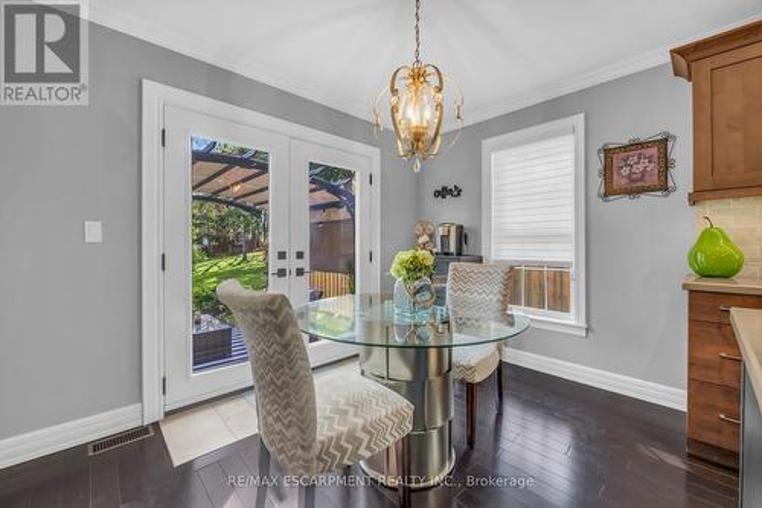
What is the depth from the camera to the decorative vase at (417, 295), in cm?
194.7
